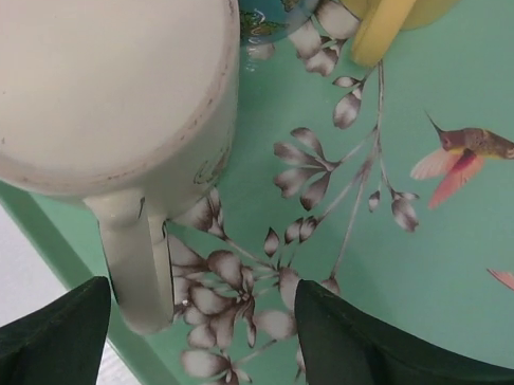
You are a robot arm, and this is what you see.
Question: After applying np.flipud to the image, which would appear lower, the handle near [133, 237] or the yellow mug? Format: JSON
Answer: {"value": "the yellow mug"}

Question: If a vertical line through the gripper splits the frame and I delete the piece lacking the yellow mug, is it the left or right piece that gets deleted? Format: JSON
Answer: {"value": "left"}

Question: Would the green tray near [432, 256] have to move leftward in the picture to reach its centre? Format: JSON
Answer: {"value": "yes"}

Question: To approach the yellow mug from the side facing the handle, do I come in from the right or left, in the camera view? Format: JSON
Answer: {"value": "left"}

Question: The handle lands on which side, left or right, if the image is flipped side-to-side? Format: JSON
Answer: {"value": "right"}

